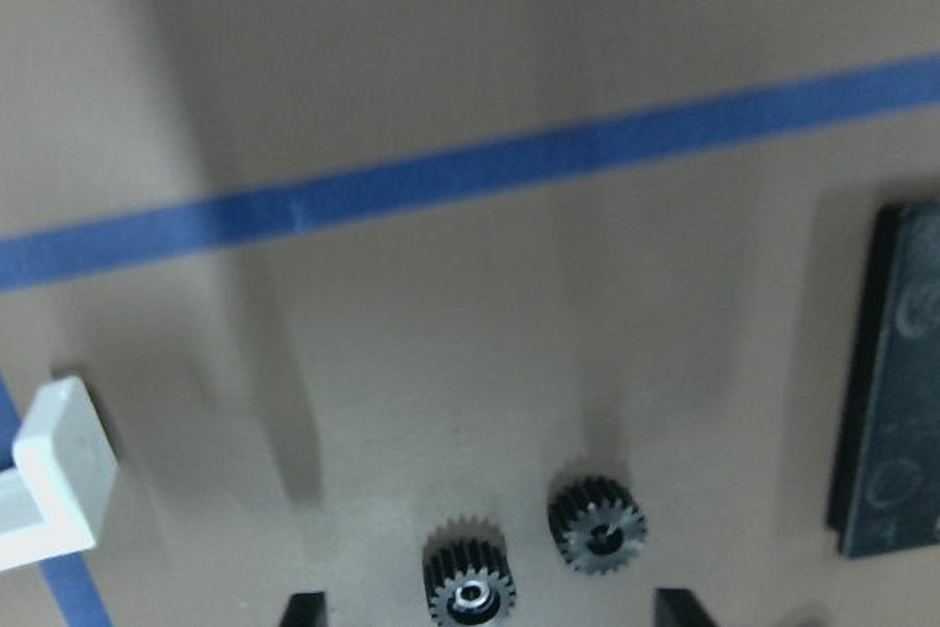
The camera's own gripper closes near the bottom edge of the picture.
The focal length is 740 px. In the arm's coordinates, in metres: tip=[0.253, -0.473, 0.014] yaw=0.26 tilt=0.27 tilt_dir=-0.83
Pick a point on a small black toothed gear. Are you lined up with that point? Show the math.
Small black toothed gear: pixel (595, 521)
Spot straight below the gripper: (473, 572)
Gap right in the image ~ 0.027 m
Gap up in the image ~ 0.013 m
Image right, in the arm's axes = (cos(yaw), sin(yaw)) = (cos(0.26), sin(0.26)) = (0.966, 0.257)
Image up, in the arm's axes = (-sin(yaw), cos(yaw)) = (-0.257, 0.966)
Move = gap right * image right + gap up * image up = 0.027 * (0.966, 0.257) + 0.013 * (-0.257, 0.966) = (0.023, 0.019) m
Goal = tip + move = (0.253, -0.473) + (0.023, 0.019) = (0.276, -0.454) m
Length of the move = sqrt(0.023**2 + 0.019**2) = 0.030 m
Lined up (within 0.02 m)? 0.030 >= 0.02, so no
